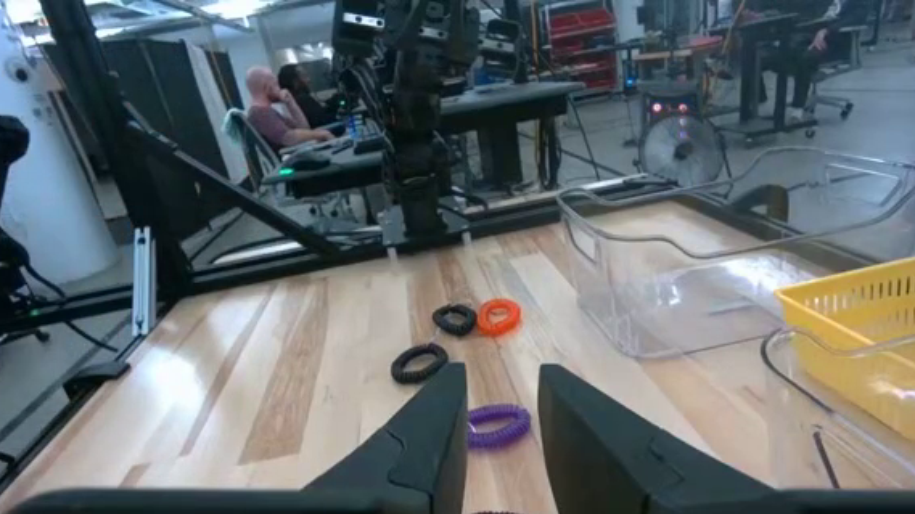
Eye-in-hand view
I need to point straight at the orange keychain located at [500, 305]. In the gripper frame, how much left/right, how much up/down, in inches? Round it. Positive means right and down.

(1, 5)

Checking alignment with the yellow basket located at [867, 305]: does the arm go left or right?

right

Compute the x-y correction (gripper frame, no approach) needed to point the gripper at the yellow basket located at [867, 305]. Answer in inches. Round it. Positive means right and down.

(11, 3)

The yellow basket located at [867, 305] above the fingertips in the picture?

yes

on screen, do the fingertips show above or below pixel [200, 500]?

above

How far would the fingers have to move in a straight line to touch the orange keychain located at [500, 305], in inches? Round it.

16

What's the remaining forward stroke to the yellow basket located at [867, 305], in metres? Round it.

0.25

